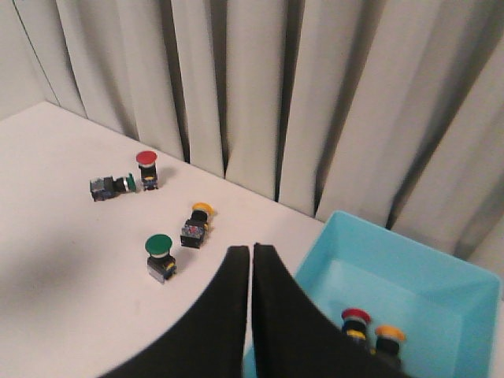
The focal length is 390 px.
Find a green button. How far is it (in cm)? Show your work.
Location: (158, 244)
Endpoints: (146, 250), (170, 238)
Size in the image = sqrt((170 - 146)^2 + (250 - 238)^2) = 27 px
Actual size: about 3.8 cm
Distance from the camera = focal length * actual size / size in the image = 390 * 3.8 / 27 = 54.9 cm
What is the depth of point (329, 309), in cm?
57.6
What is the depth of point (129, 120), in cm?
89.3
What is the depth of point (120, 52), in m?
0.76
